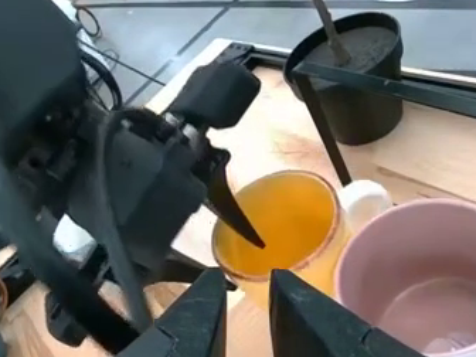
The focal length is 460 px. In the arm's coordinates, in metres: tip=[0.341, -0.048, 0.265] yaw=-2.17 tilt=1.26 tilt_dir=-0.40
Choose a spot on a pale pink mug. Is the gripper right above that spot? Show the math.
Pale pink mug: pixel (434, 292)
Spot straight below the gripper: below the picture
Error right in the picture ≈ 0.032 m
Error up in the picture ≈ 0.130 m
Picture right, in the arm's axes = (cos(yaw), sin(yaw)) = (cos(-2.17), sin(-2.17)) = (-0.564, -0.826)
Picture up, in the arm's axes = (-sin(yaw), cos(yaw)) = (0.826, -0.564)
Move = error right × picture right + error up × picture up = 0.032 × (-0.564, -0.826) + 0.130 × (0.826, -0.564) = (0.089, -0.100) m
Goal = tip + move = (0.341, -0.048) + (0.089, -0.100) = (0.430, -0.148) m
Distance to move = √(0.089² + (-0.100)²) = 0.134 m
Lined up (within 0.02 m)? 0.134 ≥ 0.02, so no
